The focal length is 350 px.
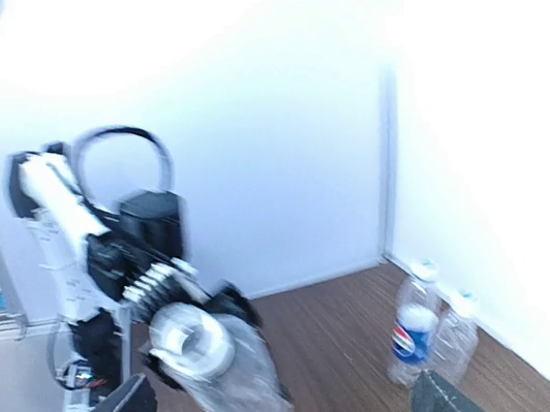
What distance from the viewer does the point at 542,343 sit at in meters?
0.499

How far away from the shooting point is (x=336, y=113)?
819mm

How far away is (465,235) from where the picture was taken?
0.691 metres

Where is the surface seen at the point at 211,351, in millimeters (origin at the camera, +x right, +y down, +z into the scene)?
(-31, 70, 157)

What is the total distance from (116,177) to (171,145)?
0.449 feet

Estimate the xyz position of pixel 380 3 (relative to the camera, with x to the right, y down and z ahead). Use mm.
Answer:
(269, -517, 765)

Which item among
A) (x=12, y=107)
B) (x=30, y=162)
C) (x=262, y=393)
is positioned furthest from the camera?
(x=12, y=107)

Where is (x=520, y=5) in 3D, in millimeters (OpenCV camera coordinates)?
(425, -350, 435)

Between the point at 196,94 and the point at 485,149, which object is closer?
the point at 485,149

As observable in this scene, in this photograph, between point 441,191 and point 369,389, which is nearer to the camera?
point 369,389

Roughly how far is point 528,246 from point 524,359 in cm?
22.5

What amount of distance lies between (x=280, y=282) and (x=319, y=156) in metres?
0.343

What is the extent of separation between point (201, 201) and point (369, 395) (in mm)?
529

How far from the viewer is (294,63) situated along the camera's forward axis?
2.451 feet

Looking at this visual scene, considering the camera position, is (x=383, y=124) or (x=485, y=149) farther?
(x=383, y=124)

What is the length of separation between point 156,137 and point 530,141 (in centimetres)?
72.5

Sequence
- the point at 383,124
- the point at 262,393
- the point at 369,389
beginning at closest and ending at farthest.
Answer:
1. the point at 262,393
2. the point at 369,389
3. the point at 383,124

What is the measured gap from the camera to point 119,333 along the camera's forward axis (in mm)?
577

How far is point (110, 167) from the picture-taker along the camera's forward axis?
682mm

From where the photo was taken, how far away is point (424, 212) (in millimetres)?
817

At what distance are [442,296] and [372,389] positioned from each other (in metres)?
0.339

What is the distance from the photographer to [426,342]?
477mm

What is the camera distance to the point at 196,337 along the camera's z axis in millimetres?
160
